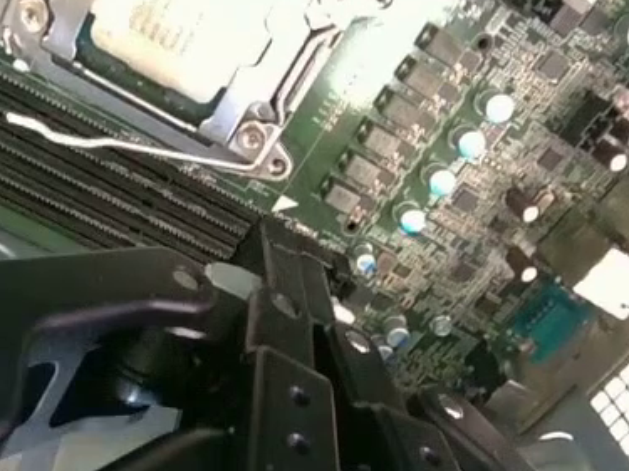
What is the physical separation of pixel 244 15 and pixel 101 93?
0.047 metres

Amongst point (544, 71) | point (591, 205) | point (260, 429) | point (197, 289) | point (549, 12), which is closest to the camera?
point (260, 429)

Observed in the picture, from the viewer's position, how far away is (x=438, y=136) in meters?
0.213

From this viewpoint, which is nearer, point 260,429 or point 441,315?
point 260,429

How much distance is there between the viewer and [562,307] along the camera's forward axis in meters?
0.234

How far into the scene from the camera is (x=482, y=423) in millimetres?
119

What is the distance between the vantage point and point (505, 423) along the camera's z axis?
232mm

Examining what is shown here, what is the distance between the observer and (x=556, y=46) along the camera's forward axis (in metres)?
0.205

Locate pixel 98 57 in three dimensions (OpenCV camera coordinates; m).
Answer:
(-0.061, -0.050, 0.186)

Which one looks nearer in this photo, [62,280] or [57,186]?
[62,280]

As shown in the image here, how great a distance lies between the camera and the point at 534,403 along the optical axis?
9.06 inches

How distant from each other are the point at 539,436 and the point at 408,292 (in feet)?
0.209

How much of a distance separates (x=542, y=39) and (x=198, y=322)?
14.6 centimetres

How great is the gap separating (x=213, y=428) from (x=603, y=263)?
0.154 meters

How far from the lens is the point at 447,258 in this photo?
0.760 ft

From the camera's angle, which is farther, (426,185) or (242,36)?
(426,185)

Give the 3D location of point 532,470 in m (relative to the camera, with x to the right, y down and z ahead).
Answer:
(0.036, 0.039, 0.111)

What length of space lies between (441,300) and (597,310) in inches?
1.95

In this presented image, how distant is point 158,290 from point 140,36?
104 mm

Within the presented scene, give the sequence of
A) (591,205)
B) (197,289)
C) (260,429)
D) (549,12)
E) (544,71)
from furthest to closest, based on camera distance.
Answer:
(591,205) → (544,71) → (549,12) → (197,289) → (260,429)

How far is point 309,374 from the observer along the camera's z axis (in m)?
0.098

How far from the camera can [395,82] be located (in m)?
0.204

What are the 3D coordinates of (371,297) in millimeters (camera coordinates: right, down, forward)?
(18, 20, 215)
